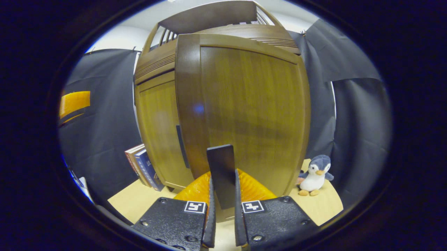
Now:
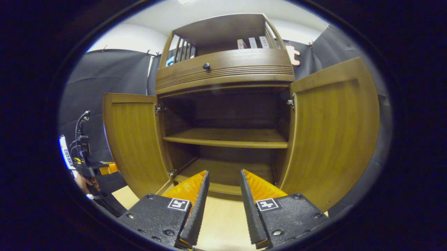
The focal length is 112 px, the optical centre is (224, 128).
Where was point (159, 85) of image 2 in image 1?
[140, 73]
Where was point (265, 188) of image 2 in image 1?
on the gripper
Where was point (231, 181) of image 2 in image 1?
hidden
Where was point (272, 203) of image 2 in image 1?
on the gripper
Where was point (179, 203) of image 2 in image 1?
on the gripper
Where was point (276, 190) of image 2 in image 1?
on the gripper
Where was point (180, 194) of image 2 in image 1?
on the gripper
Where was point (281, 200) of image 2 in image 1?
on the gripper
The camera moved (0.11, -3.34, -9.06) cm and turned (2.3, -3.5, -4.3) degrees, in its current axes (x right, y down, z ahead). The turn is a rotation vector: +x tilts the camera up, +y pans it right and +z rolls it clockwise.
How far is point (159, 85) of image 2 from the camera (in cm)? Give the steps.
In image 1: (140, 73)
Lens distortion: too large to triangulate
Estimated depth ≈ 40.0 cm
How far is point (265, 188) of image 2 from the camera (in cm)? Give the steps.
In image 1: it moves with the camera, so can't triangulate
Estimated depth ≈ 9.2 cm
